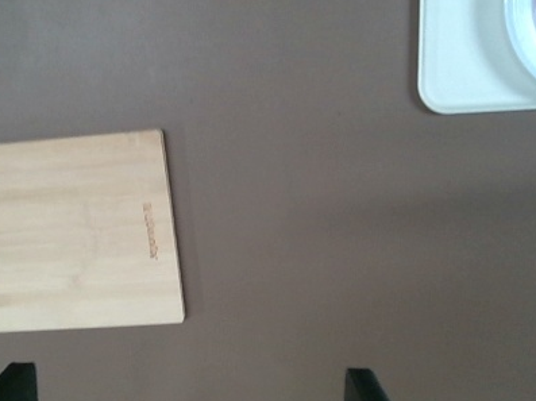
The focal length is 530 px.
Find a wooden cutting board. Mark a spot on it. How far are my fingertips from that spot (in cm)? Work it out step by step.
Where the fingertips would meet: pixel (191, 396), depth ~ 16.4 cm
Wooden cutting board: pixel (65, 219), depth ~ 62.6 cm
Forward = object depth - fingertip depth = 62.6 - 16.4 = 46.2 cm
Right of the fingertips ~ -18.0 cm
Down from the fingertips ~ -3.8 cm
Distance = sqrt(forward**2 + right**2 + down**2) = sqrt(46.2**2 + (-18.0)**2 + (-3.8)**2) = 49.7 cm
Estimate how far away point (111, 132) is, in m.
0.61
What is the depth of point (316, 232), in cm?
62.5
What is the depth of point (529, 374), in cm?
65.0
